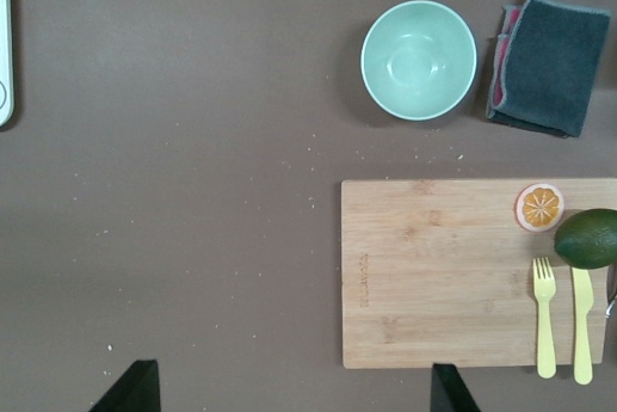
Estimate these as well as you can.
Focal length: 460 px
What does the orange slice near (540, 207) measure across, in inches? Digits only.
2.2
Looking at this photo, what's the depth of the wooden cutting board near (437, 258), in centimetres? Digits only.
55.3
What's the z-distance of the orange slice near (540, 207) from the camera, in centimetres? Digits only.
53.8
